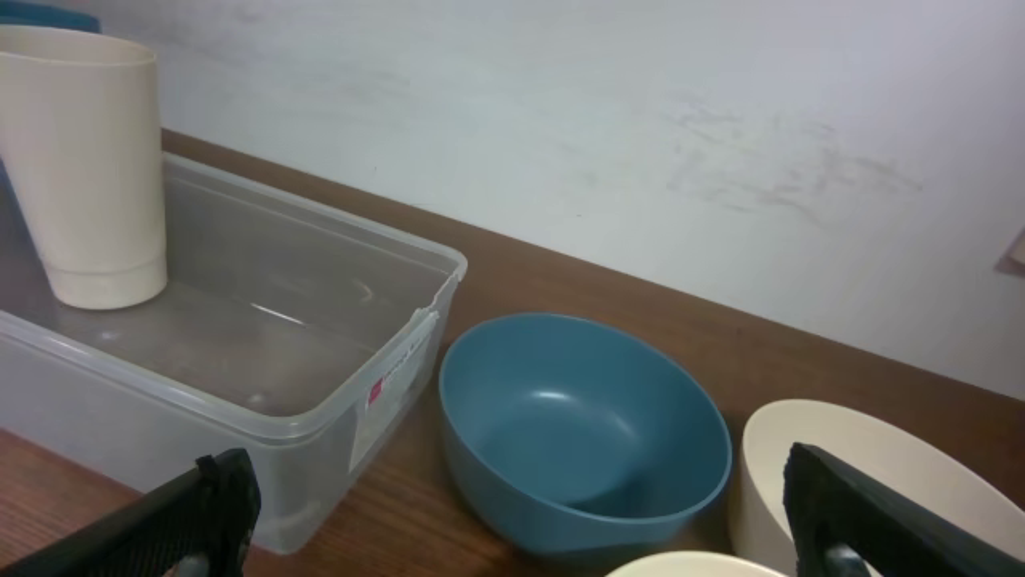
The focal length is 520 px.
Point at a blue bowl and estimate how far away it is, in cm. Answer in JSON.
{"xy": [588, 435], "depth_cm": 36.0}
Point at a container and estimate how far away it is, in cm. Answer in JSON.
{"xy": [273, 361], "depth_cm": 36.1}
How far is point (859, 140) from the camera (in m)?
0.514
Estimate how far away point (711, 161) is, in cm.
55.7
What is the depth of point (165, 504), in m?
0.072
